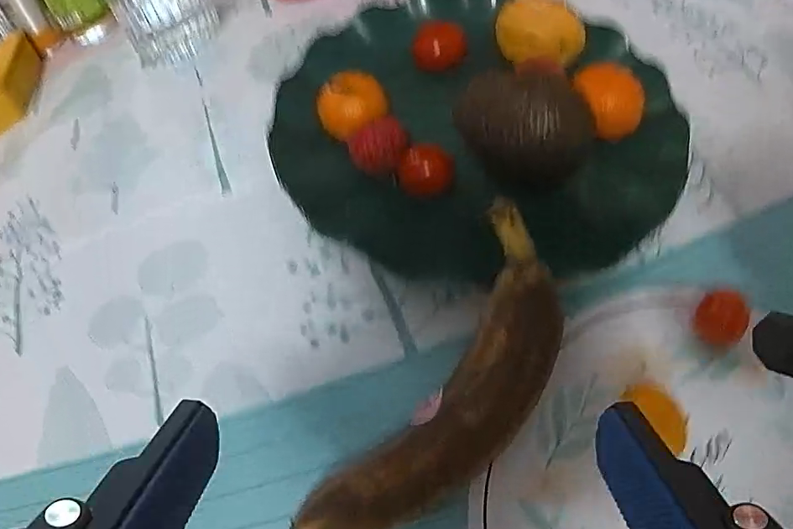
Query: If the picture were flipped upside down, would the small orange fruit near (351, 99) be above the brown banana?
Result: no
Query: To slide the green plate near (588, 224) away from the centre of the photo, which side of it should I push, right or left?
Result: left
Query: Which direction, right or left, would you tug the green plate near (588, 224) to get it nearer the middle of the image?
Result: left
